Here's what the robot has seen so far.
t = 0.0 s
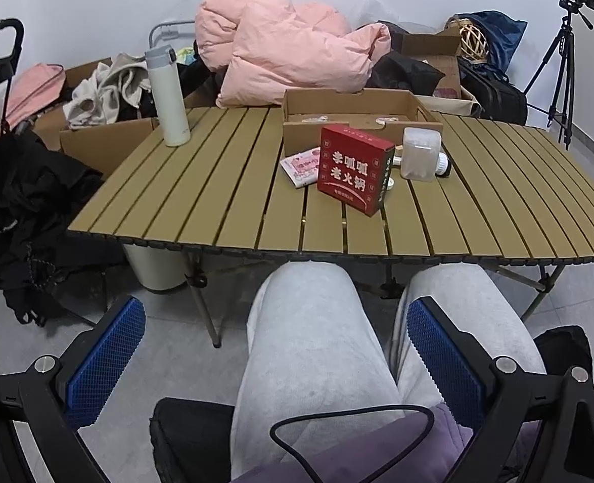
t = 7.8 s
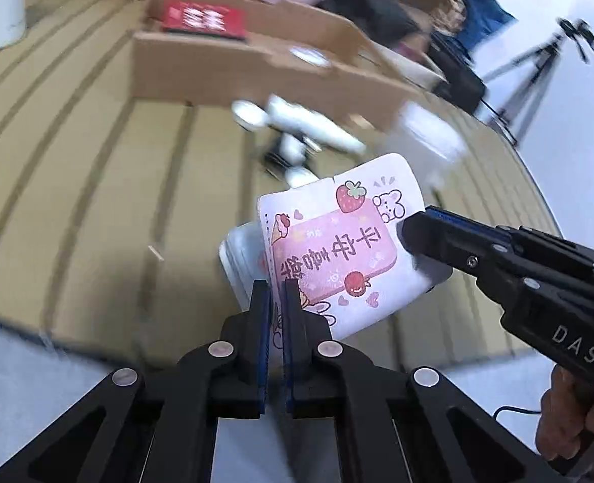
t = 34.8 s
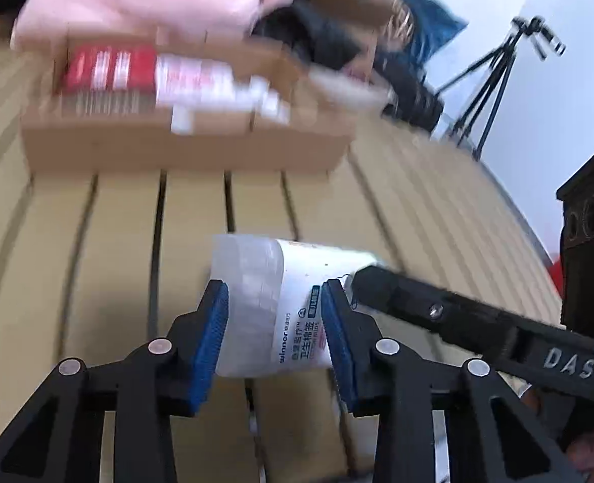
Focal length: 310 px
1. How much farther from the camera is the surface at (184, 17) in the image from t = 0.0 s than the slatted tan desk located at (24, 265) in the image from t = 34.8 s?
32.8 inches.
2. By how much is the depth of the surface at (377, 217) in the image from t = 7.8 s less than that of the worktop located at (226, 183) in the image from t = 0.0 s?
14.4 inches.
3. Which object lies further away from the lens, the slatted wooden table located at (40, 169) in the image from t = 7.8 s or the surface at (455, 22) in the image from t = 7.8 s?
The surface at (455, 22) in the image from t = 7.8 s.
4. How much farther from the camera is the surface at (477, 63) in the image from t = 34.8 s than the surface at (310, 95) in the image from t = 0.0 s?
8.3 inches.
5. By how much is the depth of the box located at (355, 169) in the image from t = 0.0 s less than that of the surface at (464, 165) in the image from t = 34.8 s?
7.4 inches.
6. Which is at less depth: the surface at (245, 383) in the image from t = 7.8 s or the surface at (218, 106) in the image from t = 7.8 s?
The surface at (245, 383) in the image from t = 7.8 s.
